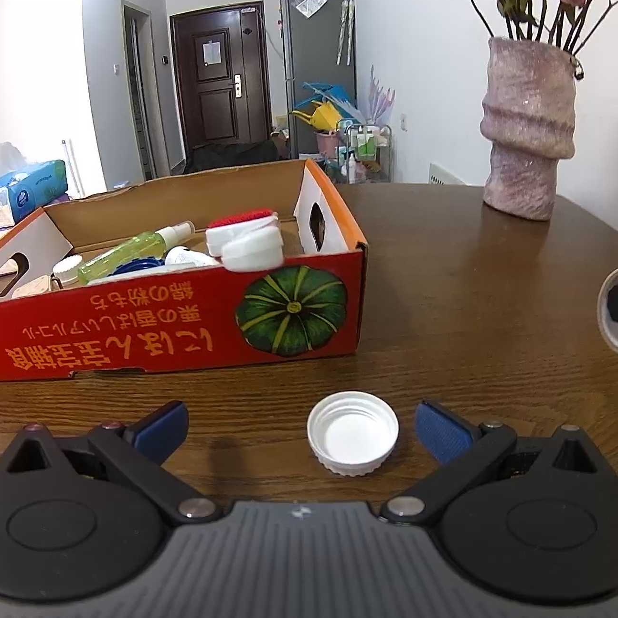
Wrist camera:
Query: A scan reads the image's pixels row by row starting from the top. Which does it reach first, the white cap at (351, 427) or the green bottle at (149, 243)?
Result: the green bottle
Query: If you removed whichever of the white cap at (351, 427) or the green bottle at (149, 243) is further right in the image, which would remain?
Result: the green bottle
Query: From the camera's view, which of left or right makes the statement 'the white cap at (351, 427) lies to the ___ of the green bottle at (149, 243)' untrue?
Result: left
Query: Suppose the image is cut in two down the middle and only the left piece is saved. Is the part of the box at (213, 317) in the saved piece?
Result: yes
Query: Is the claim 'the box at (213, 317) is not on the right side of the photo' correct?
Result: yes
